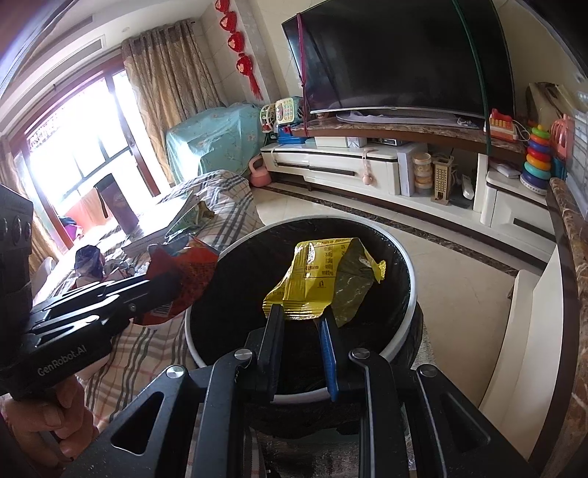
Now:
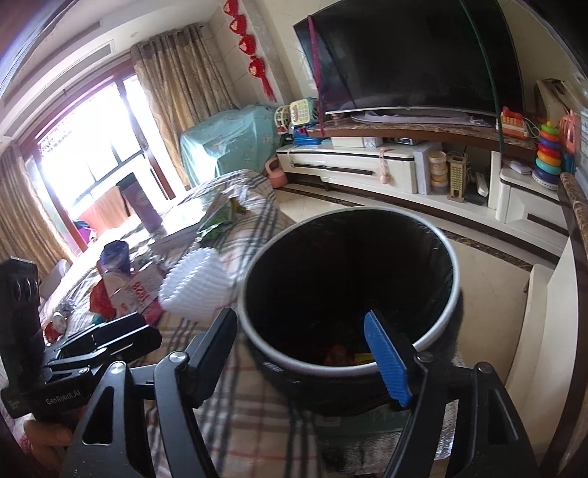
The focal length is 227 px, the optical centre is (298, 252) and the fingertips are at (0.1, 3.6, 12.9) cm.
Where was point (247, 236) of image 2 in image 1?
[210, 242]
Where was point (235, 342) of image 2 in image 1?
[183, 354]
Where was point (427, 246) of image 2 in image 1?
[388, 259]
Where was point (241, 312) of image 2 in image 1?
[185, 326]
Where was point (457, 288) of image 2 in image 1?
[413, 301]
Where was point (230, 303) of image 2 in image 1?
[184, 312]
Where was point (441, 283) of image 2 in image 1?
[403, 295]
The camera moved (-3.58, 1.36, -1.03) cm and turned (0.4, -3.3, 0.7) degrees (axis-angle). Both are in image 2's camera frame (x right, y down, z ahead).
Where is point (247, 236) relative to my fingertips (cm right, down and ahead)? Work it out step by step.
Same point in image 1: (210, 242)
Lens distortion: too large to triangulate
Estimated depth ≈ 34.0 cm
Right of the camera ≈ -7.8 cm
Down from the camera ≈ -2.4 cm
From the fingertips = (right, down, depth) − fingertips = (-7.8, -2.4, 34.0) − (0.1, 3.6, 12.9) = (-7.9, -6.0, 21.1) cm
Between the fingers? no
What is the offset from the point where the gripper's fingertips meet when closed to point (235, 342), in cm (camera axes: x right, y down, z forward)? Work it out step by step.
Same point in image 1: (183, 354)
Lens distortion: too large to triangulate
Estimated depth ≈ 19.2 cm
Right of the camera ≈ -5.8 cm
Down from the camera ≈ 8.3 cm
From the fingertips = (right, down, depth) − fingertips = (-5.8, 8.3, 19.2) − (0.1, 3.6, 12.9) = (-5.9, 4.7, 6.3) cm
Between the fingers? no
